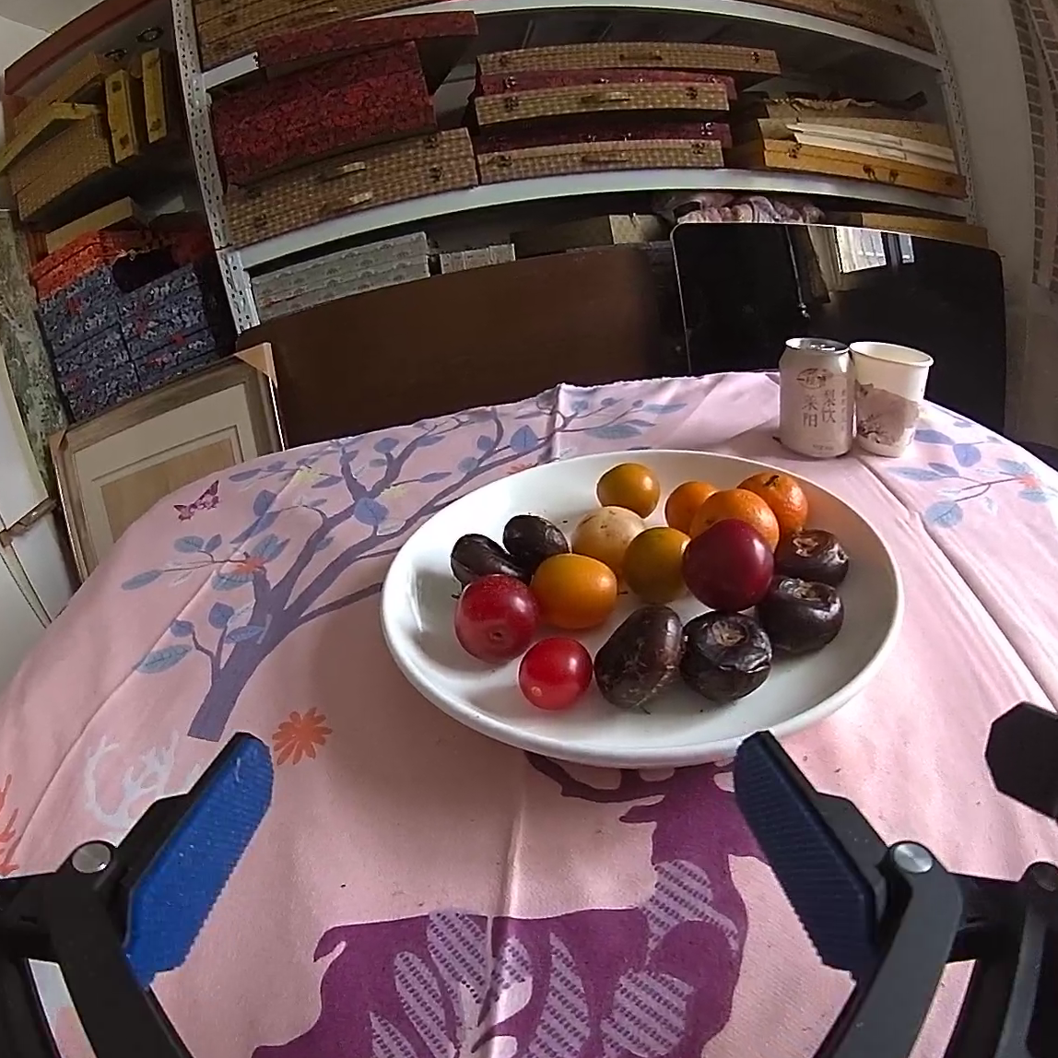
The camera is separated from the drink can by thirty-seven centimetres.
The z-distance from the camera to the dark red plum is twenty-two centimetres.
The span of the red cherry tomato from edge to edge is three centimetres.
From the camera's viewpoint, the closer of the red cherry tomato and the paper cup is the red cherry tomato.
